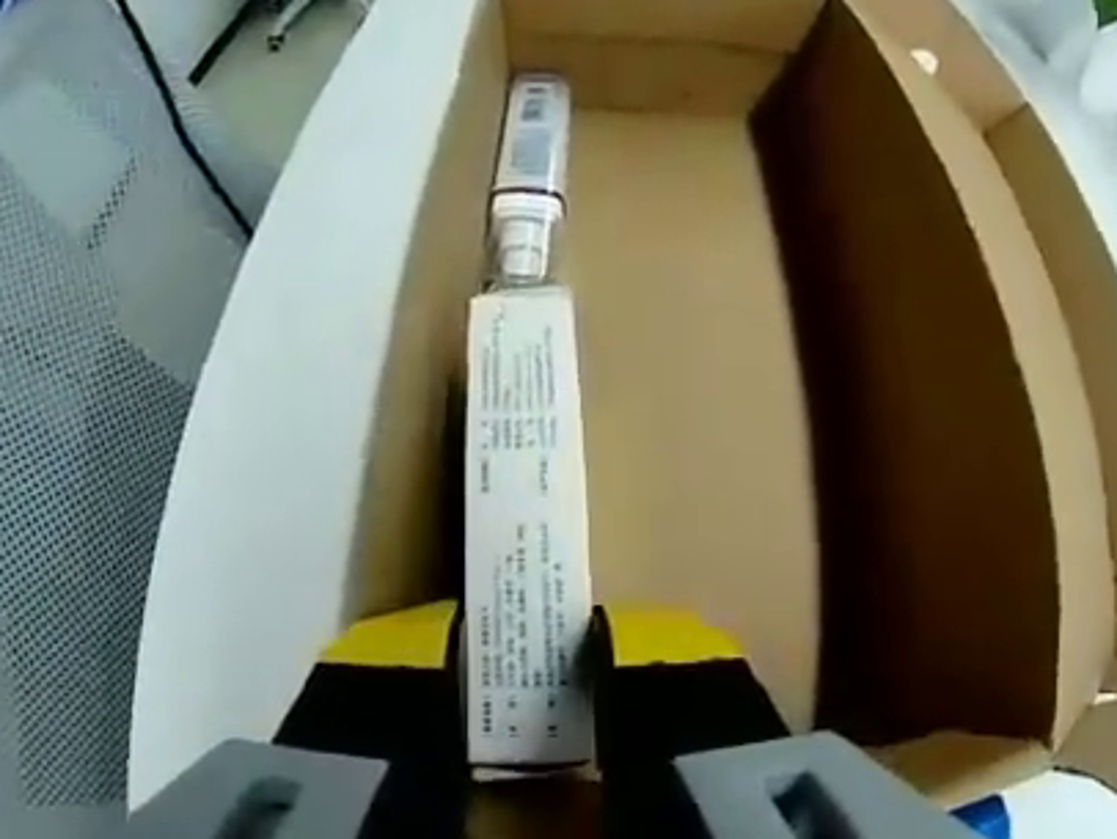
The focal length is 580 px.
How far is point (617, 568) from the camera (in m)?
0.177
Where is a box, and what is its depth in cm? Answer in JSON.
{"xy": [939, 336], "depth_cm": 14.3}
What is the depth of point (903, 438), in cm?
15.6
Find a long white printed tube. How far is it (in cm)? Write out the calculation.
Location: (526, 447)
Edges: (466, 526), (587, 526)
Size in the image = 587 - 466 = 121 px
Real size ~ 2.7 cm
Distance from the camera = focal length * real size / size in the image = 580 * 2.7 / 121 = 12.9 cm
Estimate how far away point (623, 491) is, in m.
0.189
